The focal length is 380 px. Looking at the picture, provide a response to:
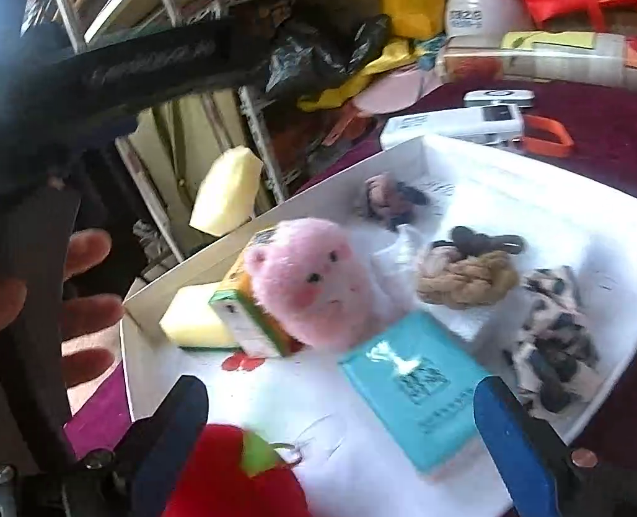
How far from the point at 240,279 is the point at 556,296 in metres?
0.156

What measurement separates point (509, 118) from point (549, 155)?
0.054m

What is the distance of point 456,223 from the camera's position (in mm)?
211

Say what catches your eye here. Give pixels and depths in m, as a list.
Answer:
- pink plush (308, 285): 0.184 m
- teal pack (413, 390): 0.147 m
- red plush apple (237, 508): 0.105 m

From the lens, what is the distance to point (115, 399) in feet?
0.776

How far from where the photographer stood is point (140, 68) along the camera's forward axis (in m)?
0.084

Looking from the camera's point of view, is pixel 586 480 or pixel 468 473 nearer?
pixel 586 480

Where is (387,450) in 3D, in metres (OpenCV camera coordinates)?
(0.031, 0.087, 0.155)

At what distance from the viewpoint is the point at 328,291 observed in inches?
7.42

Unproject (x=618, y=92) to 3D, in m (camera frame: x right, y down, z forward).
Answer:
(0.435, -0.254, 0.389)

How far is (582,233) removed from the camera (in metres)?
0.166

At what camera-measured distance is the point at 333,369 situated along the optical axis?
0.203 m

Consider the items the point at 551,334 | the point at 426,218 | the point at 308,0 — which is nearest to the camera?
the point at 551,334

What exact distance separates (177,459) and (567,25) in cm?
76.0

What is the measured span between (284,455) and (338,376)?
0.172 ft

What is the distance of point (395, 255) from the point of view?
0.663 ft

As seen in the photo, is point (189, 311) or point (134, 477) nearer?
point (134, 477)

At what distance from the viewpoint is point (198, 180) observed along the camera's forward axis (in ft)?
4.396
